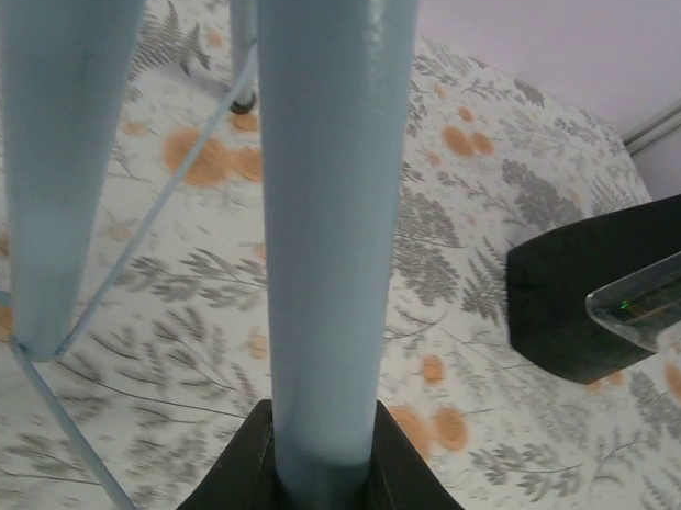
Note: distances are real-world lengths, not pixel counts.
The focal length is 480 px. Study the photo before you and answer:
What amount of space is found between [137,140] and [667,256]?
1.133 feet

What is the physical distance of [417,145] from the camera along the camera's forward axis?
0.445m

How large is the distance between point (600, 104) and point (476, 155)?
33.8 cm

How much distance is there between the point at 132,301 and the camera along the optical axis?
0.796ft

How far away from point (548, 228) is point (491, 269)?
12.4 centimetres

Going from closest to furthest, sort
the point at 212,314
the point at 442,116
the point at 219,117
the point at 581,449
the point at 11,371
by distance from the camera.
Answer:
1. the point at 11,371
2. the point at 212,314
3. the point at 219,117
4. the point at 581,449
5. the point at 442,116

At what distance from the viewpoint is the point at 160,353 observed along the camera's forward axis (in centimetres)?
23.8

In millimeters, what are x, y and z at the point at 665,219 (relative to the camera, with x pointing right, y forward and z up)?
(216, 327, 23)

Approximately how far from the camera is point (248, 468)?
0.064m

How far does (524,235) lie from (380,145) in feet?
1.479

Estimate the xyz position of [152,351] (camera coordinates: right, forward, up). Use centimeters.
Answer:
(-9.6, 23.7, -4.9)

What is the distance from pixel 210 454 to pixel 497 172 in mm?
394

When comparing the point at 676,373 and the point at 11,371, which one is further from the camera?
the point at 676,373

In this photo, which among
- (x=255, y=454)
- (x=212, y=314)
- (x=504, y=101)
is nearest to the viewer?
(x=255, y=454)

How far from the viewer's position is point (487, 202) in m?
0.461

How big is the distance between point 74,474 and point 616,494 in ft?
1.239

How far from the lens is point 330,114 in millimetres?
50

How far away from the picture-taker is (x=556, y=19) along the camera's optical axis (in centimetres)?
56.2

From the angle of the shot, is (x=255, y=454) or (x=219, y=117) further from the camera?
(x=219, y=117)

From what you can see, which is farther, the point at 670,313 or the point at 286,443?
the point at 670,313

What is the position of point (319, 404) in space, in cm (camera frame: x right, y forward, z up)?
(-0.3, 6.5, -2.0)

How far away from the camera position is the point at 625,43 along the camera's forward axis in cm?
60.8

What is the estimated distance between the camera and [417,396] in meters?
0.313
